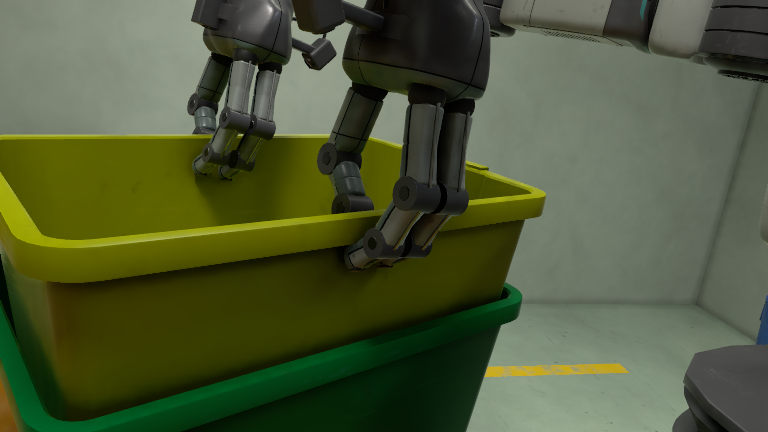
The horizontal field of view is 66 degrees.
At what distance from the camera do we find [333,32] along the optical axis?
2339 mm

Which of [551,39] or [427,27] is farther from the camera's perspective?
[551,39]

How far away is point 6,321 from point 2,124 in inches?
87.41

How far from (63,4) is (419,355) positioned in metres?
2.220

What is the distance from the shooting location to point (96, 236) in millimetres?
453

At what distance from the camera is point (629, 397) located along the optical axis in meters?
2.215

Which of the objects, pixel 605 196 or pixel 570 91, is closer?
pixel 570 91

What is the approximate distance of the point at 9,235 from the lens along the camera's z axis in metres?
0.244

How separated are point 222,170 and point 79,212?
11.2 centimetres

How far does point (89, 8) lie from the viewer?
6.967ft

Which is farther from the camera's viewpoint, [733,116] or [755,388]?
[733,116]

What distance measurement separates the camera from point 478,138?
261.4cm

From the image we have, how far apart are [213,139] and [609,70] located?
8.340 feet

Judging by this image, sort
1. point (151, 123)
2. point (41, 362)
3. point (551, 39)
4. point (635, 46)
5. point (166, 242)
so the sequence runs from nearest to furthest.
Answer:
point (166, 242)
point (41, 362)
point (635, 46)
point (151, 123)
point (551, 39)

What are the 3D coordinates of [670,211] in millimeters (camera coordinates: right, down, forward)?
(1431, -22, 2967)

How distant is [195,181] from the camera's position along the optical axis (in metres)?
0.493

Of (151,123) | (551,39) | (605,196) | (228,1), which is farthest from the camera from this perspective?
(605,196)

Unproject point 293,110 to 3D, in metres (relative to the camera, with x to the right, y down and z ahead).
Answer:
(-0.365, -0.425, 2.396)

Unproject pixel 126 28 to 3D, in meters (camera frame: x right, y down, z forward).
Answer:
(-0.940, -0.685, 2.170)

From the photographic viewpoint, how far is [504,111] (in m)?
2.603

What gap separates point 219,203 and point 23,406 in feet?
0.860

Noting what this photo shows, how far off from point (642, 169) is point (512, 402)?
55.36 inches

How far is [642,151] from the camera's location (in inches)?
111.20
